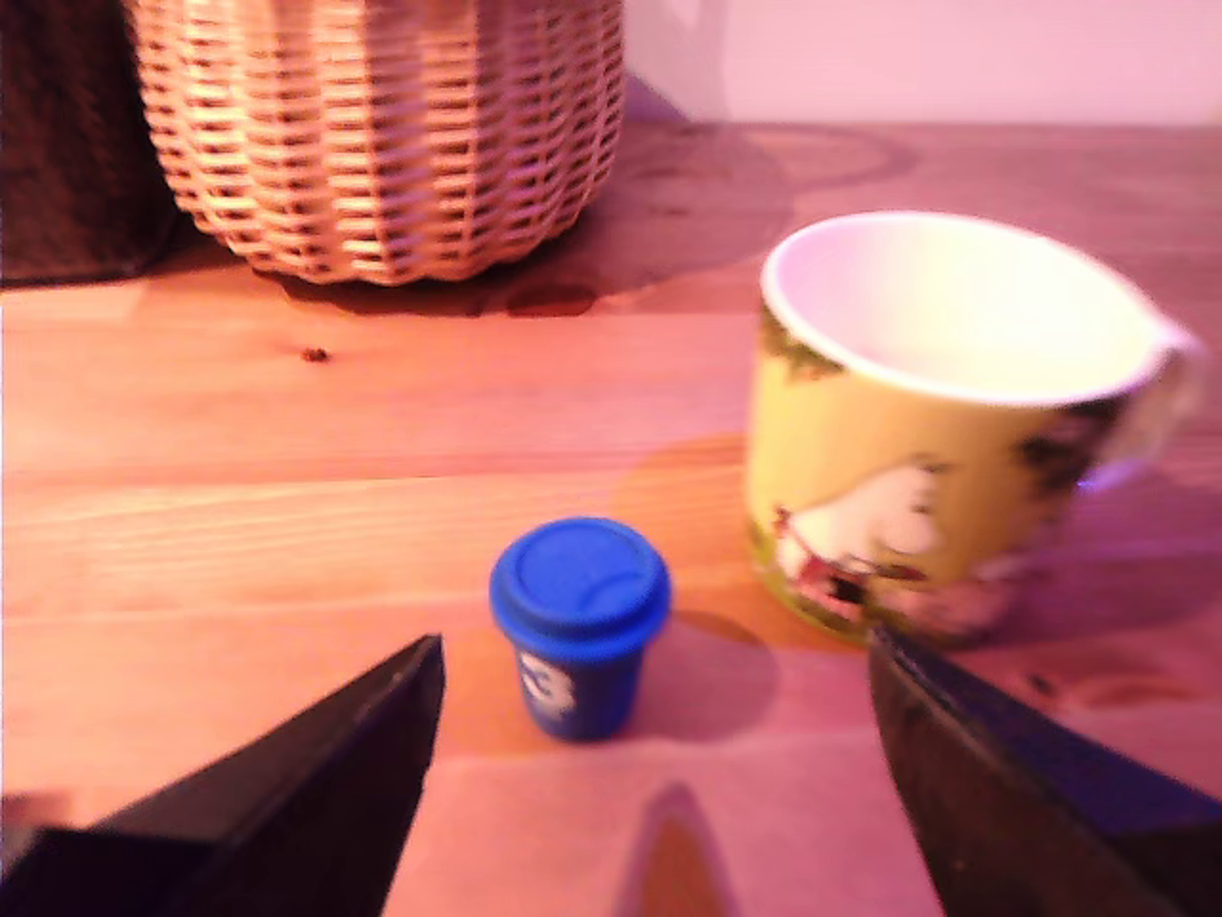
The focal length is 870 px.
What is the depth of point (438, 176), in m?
0.294
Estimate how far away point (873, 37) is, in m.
0.498
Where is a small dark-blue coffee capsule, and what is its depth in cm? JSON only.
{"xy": [577, 625], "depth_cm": 15.6}
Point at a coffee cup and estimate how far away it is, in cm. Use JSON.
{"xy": [934, 432], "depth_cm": 16.3}
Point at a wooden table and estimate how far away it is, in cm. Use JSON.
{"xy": [287, 497], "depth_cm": 24.5}
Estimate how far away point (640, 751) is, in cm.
18.5
